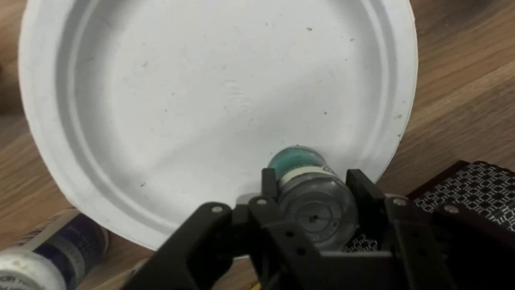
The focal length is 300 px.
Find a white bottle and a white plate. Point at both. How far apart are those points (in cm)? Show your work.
White bottle: pixel (47, 262), depth ≈ 16.3 cm
White plate: pixel (178, 87), depth ≈ 19.2 cm
Gap across the image ≈ 12.1 cm
Depth gap = 19.2 - 16.3 = 2.9 cm
Distance = √(gap across the image² + depth gap²) = √(12.1² + 2.9²) = 12.4 cm
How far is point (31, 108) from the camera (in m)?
0.17
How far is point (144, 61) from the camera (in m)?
0.18
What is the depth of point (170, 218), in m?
0.20
